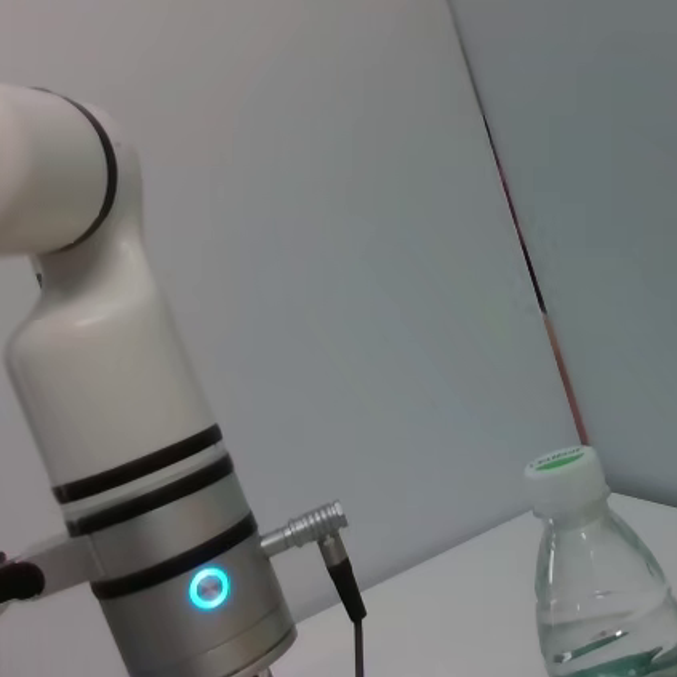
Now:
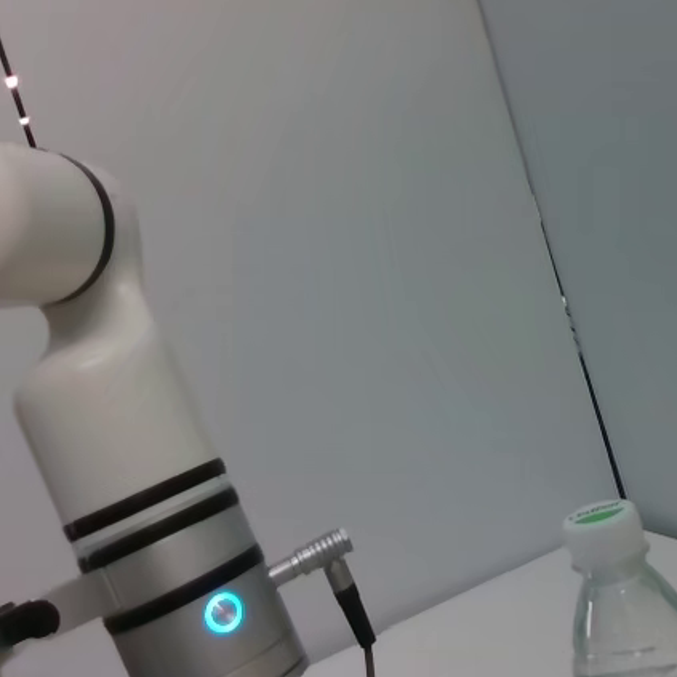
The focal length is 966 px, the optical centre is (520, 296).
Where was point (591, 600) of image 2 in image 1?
[553, 546]
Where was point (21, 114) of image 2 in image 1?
out of view
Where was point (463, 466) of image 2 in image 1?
[432, 433]
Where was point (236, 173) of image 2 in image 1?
[194, 140]
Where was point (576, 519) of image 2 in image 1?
[537, 466]
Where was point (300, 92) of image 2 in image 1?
[258, 56]
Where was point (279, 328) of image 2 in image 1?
[242, 297]
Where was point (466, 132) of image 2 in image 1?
[429, 96]
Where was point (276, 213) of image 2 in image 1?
[236, 180]
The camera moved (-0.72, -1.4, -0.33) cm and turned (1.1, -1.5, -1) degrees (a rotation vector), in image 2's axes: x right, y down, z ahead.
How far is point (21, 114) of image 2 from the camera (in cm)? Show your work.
In image 1: out of view, so can't triangulate
Depth ≈ 74.6 cm
